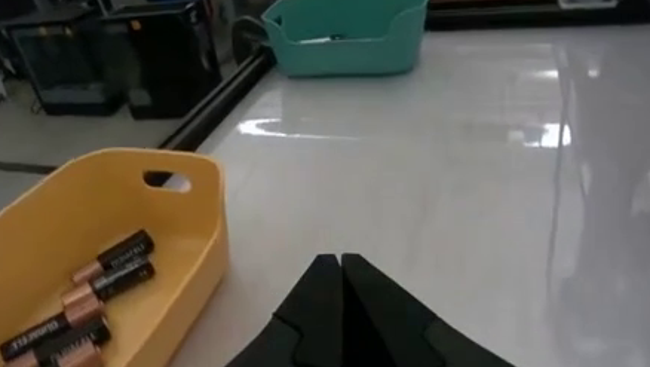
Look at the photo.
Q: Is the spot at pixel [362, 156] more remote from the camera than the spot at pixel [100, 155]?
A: yes
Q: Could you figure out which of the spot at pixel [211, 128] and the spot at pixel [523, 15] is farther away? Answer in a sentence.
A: Of the pair the spot at pixel [211, 128] and the spot at pixel [523, 15], the one farther out is the spot at pixel [523, 15].
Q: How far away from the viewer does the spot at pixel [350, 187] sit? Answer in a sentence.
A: The camera is separated from the spot at pixel [350, 187] by 31.5 centimetres.
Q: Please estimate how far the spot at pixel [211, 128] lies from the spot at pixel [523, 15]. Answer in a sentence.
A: distance from the spot at pixel [211, 128] to the spot at pixel [523, 15] is roughly 34.6 centimetres
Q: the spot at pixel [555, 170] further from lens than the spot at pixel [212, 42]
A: no
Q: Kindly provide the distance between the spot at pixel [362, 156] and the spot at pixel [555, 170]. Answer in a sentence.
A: The straight-line distance between the spot at pixel [362, 156] and the spot at pixel [555, 170] is 12.3 centimetres.
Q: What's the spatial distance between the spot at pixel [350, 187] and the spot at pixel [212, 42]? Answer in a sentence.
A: Going straight from the spot at pixel [350, 187] to the spot at pixel [212, 42] covers 233.5 centimetres.
